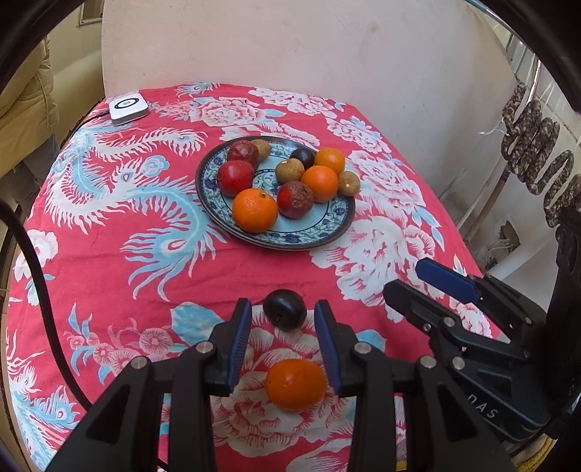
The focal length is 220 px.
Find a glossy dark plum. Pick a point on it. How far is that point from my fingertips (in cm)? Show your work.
Where the fingertips would meet: at (279, 306), depth ≈ 13.1 cm
Glossy dark plum: at (284, 309), depth ≈ 12.8 cm
Ahead = object depth − fingertip depth = 12.8 − 13.1 = -0.3 cm
Right of the fingertips ≈ 0.3 cm
Down from the fingertips ≈ 0.1 cm
Total distance = √(ahead² + right² + down²) = √((-0.3)² + 0.3² + 0.1²) = 0.4 cm
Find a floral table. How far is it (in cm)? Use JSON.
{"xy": [145, 276], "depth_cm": 13.4}
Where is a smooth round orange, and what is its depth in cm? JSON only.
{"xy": [296, 384], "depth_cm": 9.9}
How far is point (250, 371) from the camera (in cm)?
12.0
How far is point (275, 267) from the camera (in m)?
0.164
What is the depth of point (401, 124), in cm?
50.5
